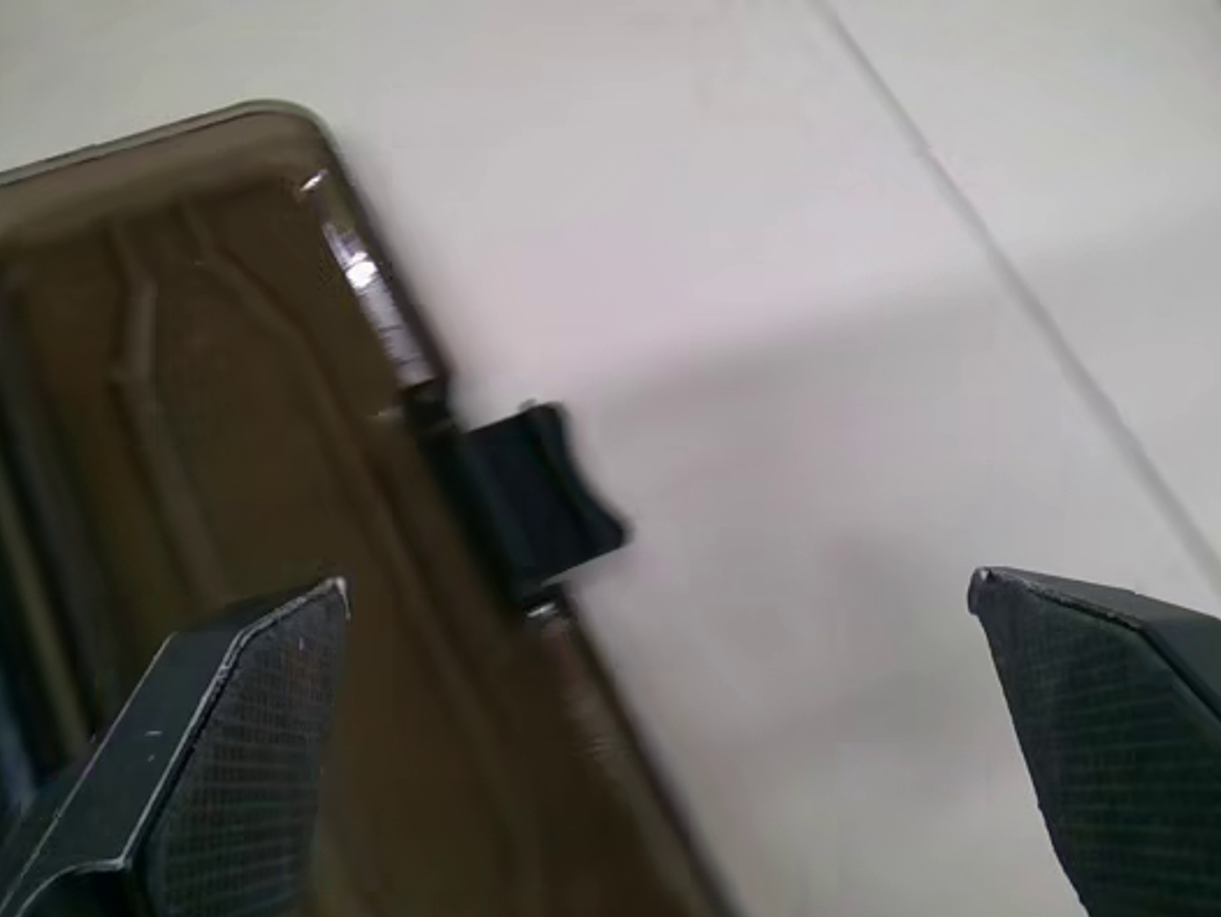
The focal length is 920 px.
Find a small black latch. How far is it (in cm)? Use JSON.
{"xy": [528, 509], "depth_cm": 16.6}
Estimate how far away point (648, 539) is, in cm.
16.7
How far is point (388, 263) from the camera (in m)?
0.182
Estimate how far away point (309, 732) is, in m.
0.090
